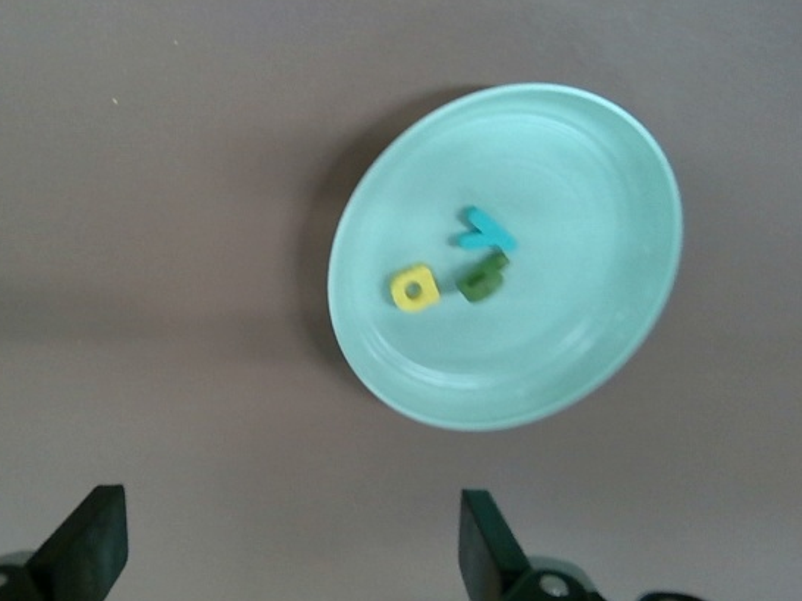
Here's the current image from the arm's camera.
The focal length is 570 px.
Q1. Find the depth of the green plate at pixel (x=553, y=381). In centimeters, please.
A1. Roughly 35.3cm.

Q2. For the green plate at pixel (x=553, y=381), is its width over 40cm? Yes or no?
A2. No.

